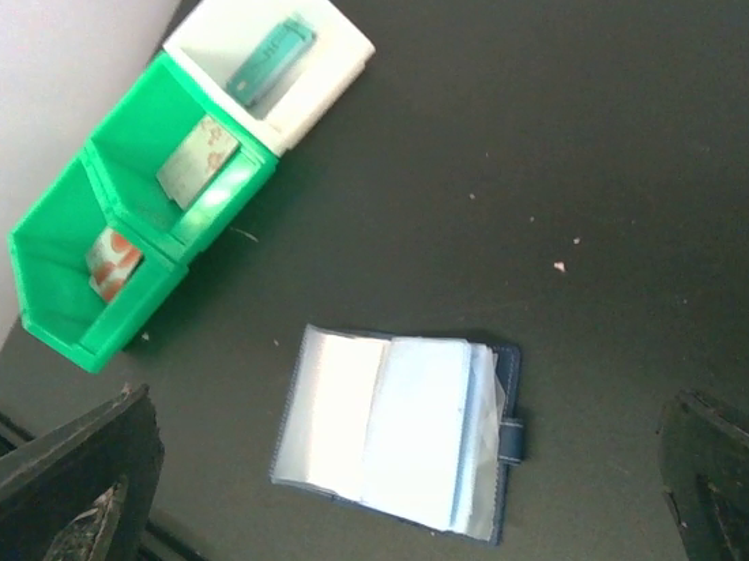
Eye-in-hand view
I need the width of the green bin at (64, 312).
Roughly 11.9 cm.
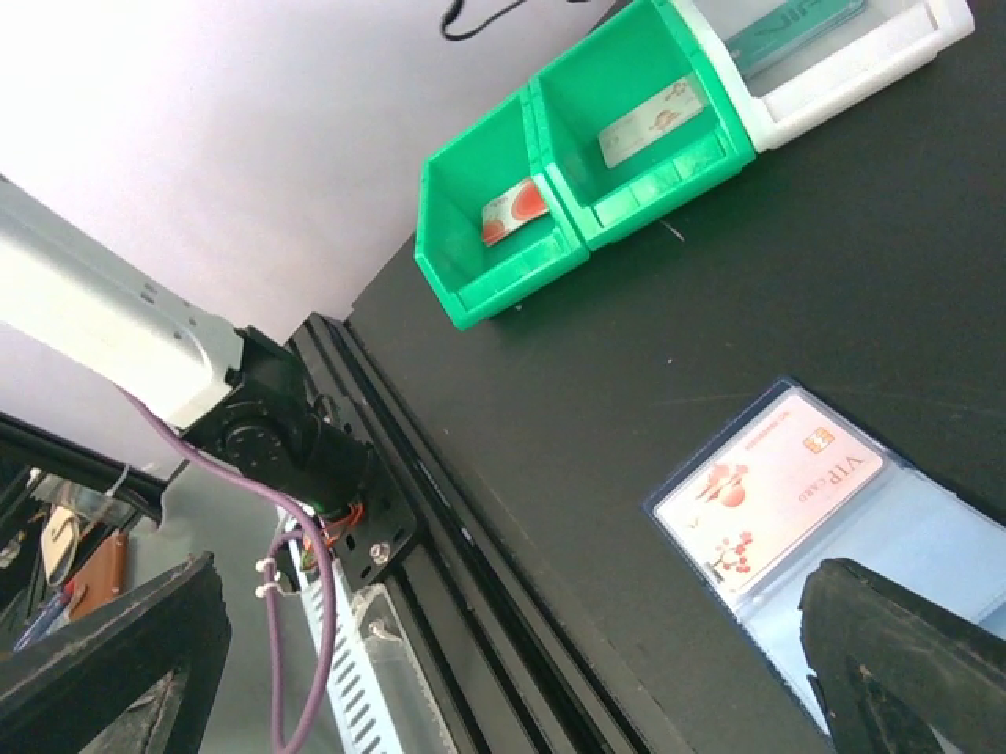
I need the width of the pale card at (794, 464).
Roughly 5.7 cm.
